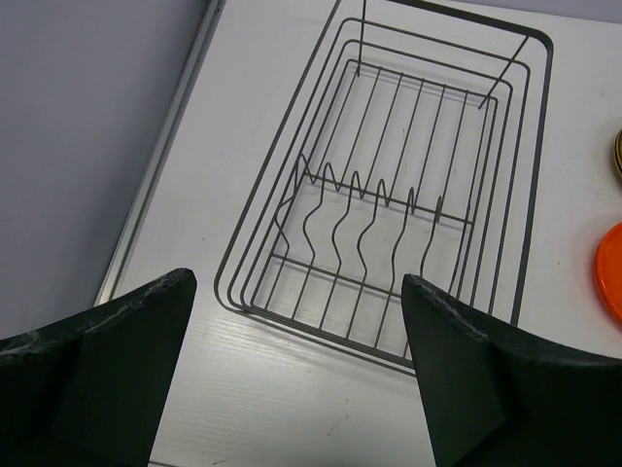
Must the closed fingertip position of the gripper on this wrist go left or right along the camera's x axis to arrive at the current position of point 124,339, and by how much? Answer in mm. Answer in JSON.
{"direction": "left", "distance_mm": 41}

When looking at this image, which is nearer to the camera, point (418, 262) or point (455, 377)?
point (455, 377)

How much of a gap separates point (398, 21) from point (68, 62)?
1.492 feet

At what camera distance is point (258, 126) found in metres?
0.505

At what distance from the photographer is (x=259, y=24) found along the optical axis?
1.872 ft

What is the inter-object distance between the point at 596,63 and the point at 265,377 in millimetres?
634

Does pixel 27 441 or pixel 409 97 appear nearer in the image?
pixel 27 441

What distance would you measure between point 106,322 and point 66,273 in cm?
38.5

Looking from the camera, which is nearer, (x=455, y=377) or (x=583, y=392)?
(x=583, y=392)

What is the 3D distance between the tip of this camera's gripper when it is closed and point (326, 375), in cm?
28.1

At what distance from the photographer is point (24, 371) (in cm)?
6.3

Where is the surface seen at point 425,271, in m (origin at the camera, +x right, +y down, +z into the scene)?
(0.131, 0.040, 0.438)

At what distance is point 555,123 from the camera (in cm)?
51.5

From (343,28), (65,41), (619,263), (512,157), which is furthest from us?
(343,28)

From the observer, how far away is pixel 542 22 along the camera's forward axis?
22.95 inches

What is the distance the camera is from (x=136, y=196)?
48.0 centimetres

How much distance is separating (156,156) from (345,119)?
252 mm

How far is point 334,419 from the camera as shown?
385 mm

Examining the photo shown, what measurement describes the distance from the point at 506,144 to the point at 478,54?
155mm

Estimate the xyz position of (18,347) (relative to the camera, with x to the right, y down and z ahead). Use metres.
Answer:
(-0.055, 0.021, 0.072)

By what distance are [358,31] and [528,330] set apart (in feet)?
1.538

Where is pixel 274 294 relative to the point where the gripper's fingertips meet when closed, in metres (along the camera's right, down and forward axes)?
(-0.035, 0.047, 0.278)

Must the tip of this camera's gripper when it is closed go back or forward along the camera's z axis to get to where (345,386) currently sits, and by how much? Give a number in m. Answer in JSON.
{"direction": "forward", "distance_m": 0.246}

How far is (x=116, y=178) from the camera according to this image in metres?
0.458

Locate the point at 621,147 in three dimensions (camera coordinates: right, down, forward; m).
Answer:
(0.399, -0.115, 0.486)

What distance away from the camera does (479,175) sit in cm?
48.5

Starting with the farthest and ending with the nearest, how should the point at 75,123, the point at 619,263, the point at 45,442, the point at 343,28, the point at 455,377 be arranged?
the point at 343,28 → the point at 619,263 → the point at 75,123 → the point at 455,377 → the point at 45,442
